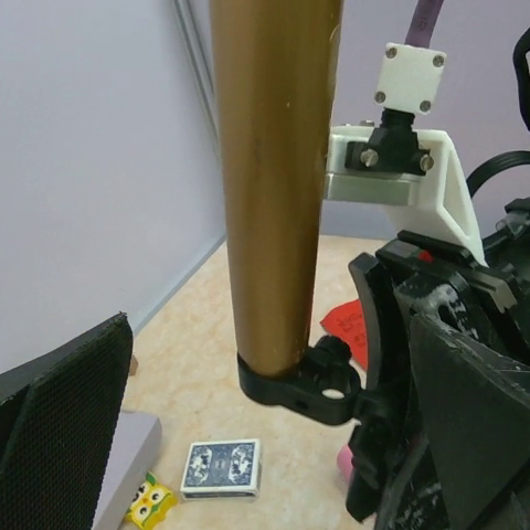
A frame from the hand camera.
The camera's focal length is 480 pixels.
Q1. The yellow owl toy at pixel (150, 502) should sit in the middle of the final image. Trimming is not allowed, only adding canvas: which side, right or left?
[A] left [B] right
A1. A

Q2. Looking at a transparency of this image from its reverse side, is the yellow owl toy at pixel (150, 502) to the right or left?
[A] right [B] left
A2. A

